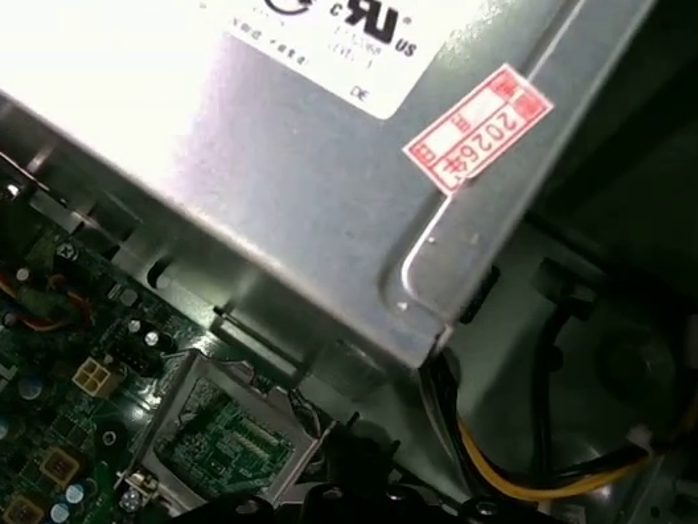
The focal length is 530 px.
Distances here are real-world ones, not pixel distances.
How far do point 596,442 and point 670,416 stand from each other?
2.9 cm

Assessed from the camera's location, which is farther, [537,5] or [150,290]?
[150,290]

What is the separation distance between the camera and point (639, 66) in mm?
129

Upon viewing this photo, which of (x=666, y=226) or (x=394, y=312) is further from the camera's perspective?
(x=666, y=226)

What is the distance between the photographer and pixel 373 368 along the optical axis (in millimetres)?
66

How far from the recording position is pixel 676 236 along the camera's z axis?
6.64 inches

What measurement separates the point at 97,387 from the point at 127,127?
149 millimetres

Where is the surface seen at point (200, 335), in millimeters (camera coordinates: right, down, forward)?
(-55, 27, 189)

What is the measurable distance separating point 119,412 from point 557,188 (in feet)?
0.568

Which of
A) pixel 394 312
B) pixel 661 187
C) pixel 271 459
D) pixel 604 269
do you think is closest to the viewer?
pixel 394 312

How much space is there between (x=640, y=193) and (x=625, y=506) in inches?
4.36

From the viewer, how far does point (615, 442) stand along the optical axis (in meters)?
0.192

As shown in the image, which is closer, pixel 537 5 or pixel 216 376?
pixel 537 5

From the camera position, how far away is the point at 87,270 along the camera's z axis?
192 mm

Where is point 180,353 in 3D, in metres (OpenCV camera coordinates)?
(-0.061, 0.033, 0.185)

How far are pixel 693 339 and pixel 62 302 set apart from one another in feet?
0.757

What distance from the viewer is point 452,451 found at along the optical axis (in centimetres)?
17.1

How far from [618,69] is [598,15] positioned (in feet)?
0.280

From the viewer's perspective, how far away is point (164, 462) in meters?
0.175

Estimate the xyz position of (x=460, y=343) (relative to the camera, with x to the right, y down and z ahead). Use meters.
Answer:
(0.043, 0.031, 0.201)

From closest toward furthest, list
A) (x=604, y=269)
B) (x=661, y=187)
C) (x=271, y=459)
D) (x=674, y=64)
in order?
(x=674, y=64) → (x=661, y=187) → (x=271, y=459) → (x=604, y=269)

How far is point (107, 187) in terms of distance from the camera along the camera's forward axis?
0.221 feet

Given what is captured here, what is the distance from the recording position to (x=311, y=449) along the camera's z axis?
177 mm
